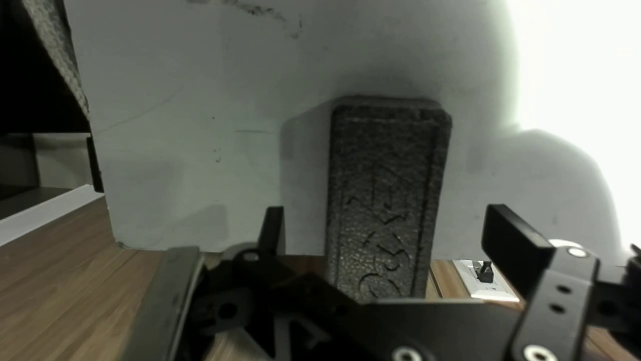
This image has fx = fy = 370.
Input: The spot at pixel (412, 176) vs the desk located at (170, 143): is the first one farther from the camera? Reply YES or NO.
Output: NO
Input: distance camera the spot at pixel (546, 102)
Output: 7.0 inches
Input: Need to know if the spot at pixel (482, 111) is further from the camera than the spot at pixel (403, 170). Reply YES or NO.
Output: YES
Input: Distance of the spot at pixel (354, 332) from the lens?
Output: 2.9 inches
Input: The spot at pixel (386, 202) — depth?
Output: 6.2 inches
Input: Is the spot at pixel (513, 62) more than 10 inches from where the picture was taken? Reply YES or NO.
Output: NO
